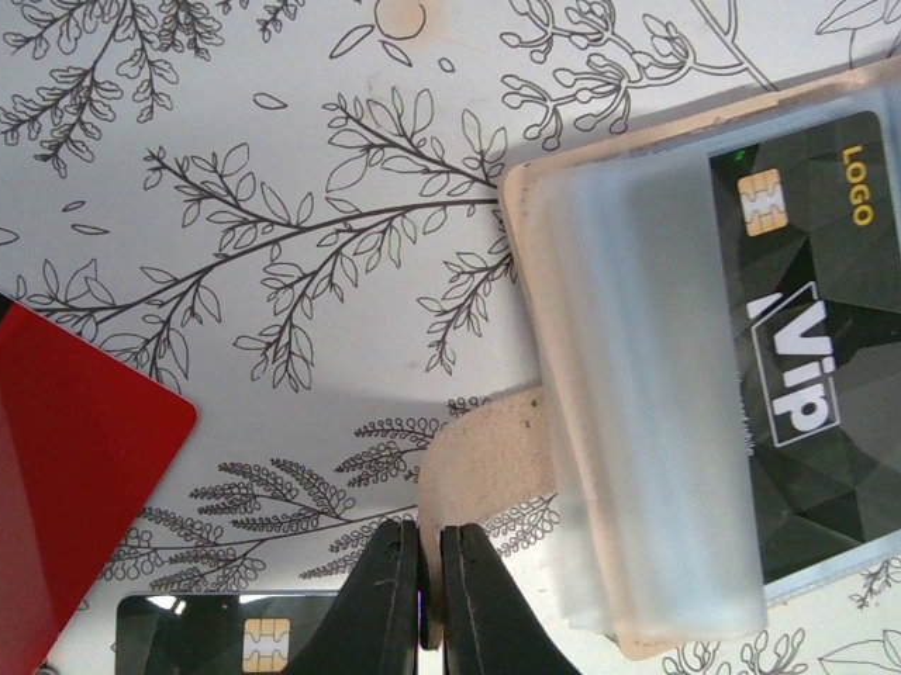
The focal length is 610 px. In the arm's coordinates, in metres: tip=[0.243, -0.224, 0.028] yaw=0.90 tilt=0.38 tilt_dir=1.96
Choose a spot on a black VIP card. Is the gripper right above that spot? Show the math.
Black VIP card: pixel (838, 443)
Spot straight below the gripper: (409, 502)
Gap right in the image ≈ 0.084 m
Gap up in the image ≈ 0.009 m
Image right, in the arm's axes = (cos(yaw), sin(yaw)) = (cos(0.90), sin(0.90)) = (0.622, 0.783)
Image up, in the arm's axes = (-sin(yaw), cos(yaw)) = (-0.783, 0.622)
Move = gap right × image right + gap up × image up = 0.084 × (0.622, 0.783) + 0.009 × (-0.783, 0.622) = (0.045, 0.071) m
Target = tip + move = (0.243, -0.224) + (0.045, 0.071) = (0.288, -0.153) m
Distance to move = √(0.045² + 0.071²) = 0.084 m
Lined up (within 0.02 m)? 0.084 ≥ 0.02, so no
